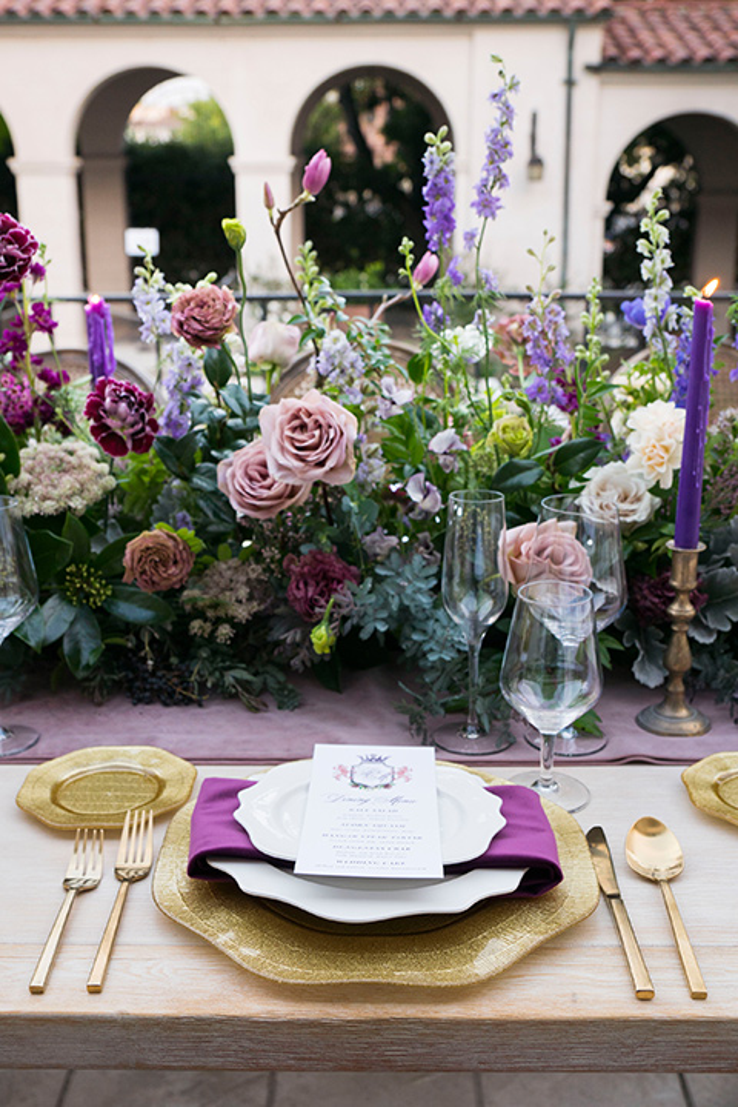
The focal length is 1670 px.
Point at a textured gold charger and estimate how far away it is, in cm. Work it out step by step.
Pixel: (383, 940)
Edges: (168, 915), (595, 906)
Apparent span = sqrt((595 - 168)^2 + (915 - 906)^2) = 427 px
True span ≈ 30.6 cm
Depth = focal length * true span / apparent span = 1670 * 30.6 / 427 = 119.7 cm
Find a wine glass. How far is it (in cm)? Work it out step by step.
Pixel: (474, 600)
Edges: (471, 754), (474, 489)
Apparent span = sqrt((474 - 471)^2 + (754 - 489)^2) = 265 px
True span ≈ 23.9 cm
Depth = focal length * true span / apparent span = 1670 * 23.9 / 265 = 150.6 cm
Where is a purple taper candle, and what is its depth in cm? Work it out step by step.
Pixel: (695, 426)
Edges: (686, 546), (711, 282)
Apparent span = sqrt((711 - 686)^2 + (546 - 282)^2) = 265 px
True span ≈ 25.1 cm
Depth = focal length * true span / apparent span = 1670 * 25.1 / 265 = 158.2 cm
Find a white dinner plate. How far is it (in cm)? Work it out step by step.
Pixel: (368, 892)
Edges: (208, 861), (512, 889)
Apparent span = sqrt((512 - 208)^2 + (889 - 861)^2) = 305 px
True span ≈ 22.1 cm
Depth = focal length * true span / apparent span = 1670 * 22.1 / 305 = 121.0 cm
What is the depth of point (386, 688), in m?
1.745
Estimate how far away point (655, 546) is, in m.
1.732
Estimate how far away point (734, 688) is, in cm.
168.6
